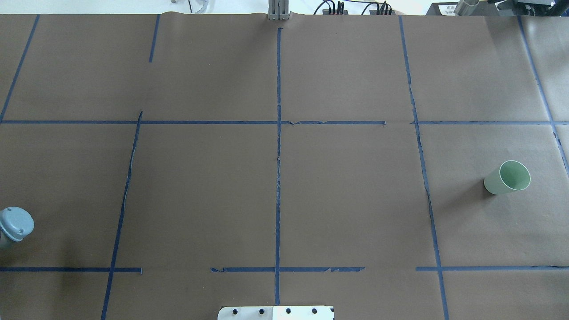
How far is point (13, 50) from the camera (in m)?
0.975
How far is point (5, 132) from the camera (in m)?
0.875
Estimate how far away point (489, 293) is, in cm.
74.3
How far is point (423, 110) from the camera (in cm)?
91.3
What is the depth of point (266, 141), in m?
0.878
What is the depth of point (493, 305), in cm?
73.4
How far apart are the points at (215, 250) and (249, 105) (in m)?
0.419
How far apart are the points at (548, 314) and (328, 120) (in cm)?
70.5
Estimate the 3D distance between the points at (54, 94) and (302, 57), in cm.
75.3
